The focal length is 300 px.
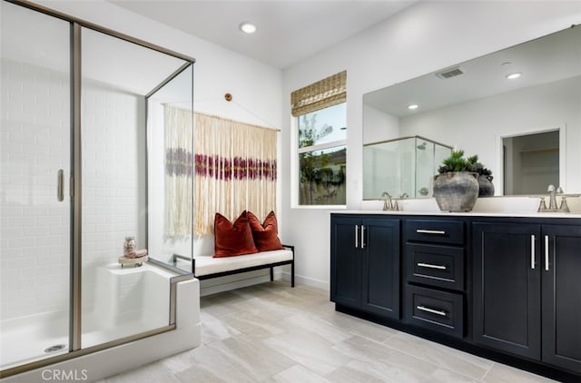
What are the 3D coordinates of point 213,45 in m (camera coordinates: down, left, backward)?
(-1.73, 0.91, -3.60)

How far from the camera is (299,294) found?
3432 mm

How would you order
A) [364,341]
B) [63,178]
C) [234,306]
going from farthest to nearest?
1. [234,306]
2. [364,341]
3. [63,178]

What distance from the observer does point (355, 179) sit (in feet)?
11.1

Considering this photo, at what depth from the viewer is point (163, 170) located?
8.41 feet

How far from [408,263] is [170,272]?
186 cm

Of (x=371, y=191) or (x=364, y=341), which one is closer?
(x=364, y=341)

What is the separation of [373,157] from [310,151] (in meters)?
1.06

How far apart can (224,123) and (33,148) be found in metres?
1.95

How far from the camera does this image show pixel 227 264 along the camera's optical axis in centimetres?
305

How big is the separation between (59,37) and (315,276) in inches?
128

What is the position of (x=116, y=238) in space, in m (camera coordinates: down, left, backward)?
(0.37, 1.38, -2.42)

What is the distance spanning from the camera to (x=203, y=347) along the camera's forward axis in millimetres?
2182

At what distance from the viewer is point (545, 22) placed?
2139mm

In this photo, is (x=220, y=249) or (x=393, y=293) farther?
(x=220, y=249)

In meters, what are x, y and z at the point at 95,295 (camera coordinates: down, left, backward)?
(0.70, 1.31, -2.04)

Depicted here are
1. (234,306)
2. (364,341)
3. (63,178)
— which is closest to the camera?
(63,178)

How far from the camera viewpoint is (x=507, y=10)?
2.29 m

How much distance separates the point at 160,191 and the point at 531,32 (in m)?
3.08

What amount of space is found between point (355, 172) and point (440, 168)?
99 cm

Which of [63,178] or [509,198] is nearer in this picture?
[63,178]

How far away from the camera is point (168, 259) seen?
2.47 meters

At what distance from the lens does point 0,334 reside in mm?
1870
